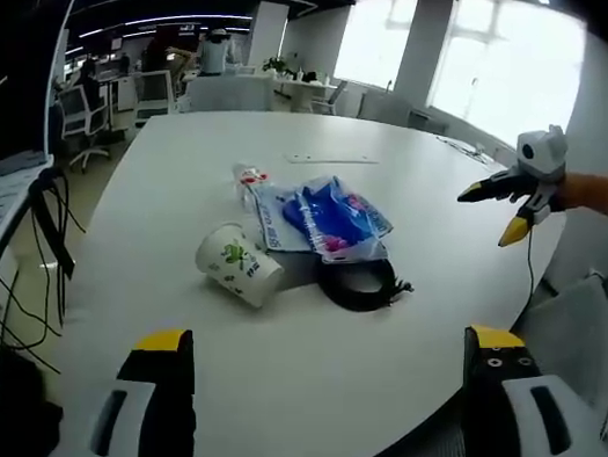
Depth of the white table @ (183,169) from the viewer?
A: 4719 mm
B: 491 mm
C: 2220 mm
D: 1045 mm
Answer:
B
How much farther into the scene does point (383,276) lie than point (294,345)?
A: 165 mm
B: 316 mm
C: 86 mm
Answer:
C
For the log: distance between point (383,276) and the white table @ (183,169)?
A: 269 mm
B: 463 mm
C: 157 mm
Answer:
B
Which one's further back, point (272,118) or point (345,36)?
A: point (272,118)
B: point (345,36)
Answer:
B
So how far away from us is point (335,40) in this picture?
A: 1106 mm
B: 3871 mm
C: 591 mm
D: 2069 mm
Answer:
B
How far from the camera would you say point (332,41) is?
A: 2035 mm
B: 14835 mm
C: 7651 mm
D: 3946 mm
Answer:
D
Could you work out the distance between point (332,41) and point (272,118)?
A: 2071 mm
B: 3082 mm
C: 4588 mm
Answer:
C
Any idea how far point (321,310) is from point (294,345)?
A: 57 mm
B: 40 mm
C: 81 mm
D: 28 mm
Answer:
A
